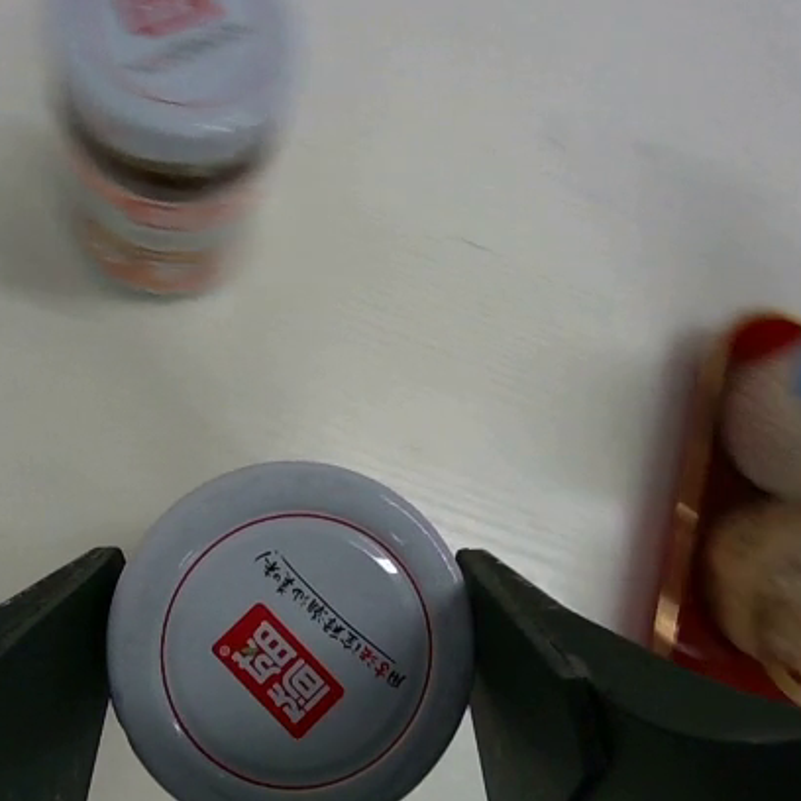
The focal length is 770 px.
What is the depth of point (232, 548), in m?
0.12
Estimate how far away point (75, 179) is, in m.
0.22
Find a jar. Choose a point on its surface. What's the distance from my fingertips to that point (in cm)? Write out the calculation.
Where the fingertips would meet: at (288, 567), depth ≈ 14.9 cm
Jar: at (173, 87), depth ≈ 18.1 cm
Ahead = object depth − fingertip depth = 18.1 − 14.9 = 3.2 cm
Right of the fingertips ≈ -2.8 cm
Down from the fingertips ≈ -11.1 cm
Distance = √(ahead² + right² + down²) = √(3.2² + (-2.8)² + (-11.1)²) = 11.9 cm
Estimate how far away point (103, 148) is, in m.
0.19
